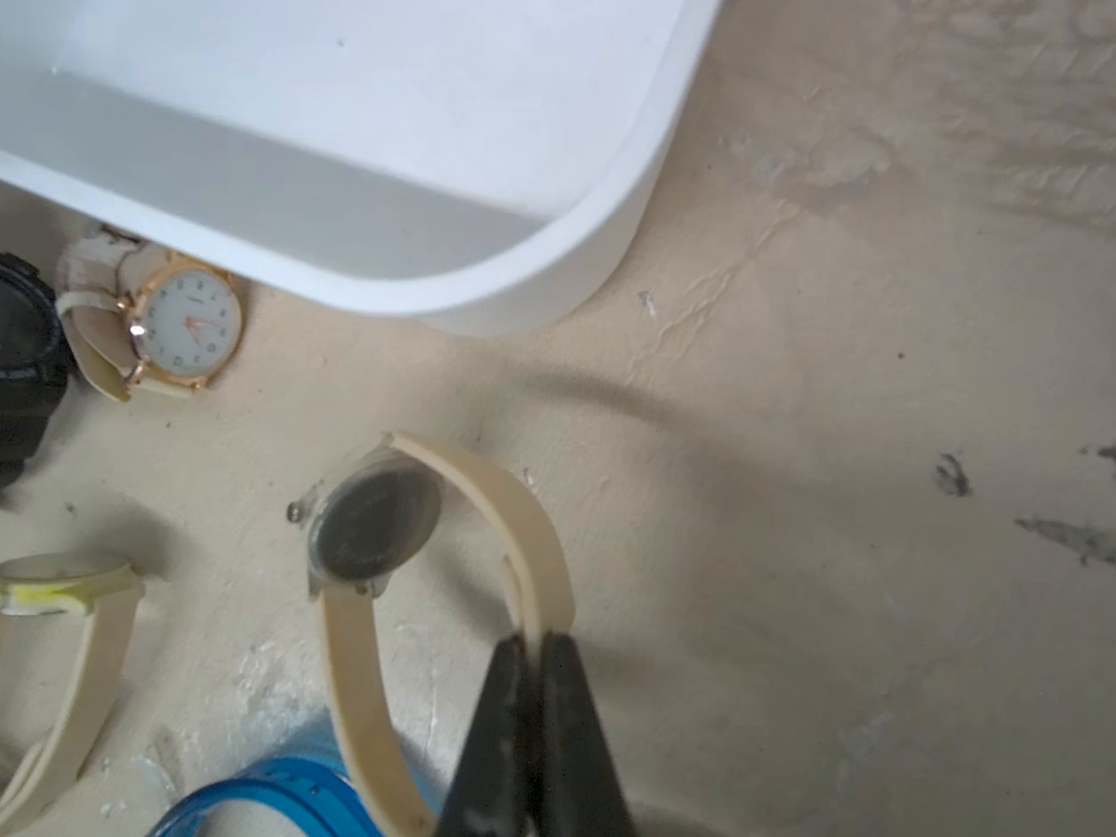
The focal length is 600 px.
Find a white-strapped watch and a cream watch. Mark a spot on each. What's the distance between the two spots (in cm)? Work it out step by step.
White-strapped watch: at (153, 320), depth ≈ 16.8 cm
Cream watch: at (88, 587), depth ≈ 15.6 cm
Offset across the image ≈ 6.6 cm
Depth offset = 16.8 - 15.6 = 1.2 cm
Distance = √(offset across the image² + depth offset²) = √(6.6² + 1.2²) = 6.7 cm
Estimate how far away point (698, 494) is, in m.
0.150
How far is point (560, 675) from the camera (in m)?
0.084
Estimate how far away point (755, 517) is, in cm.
14.6
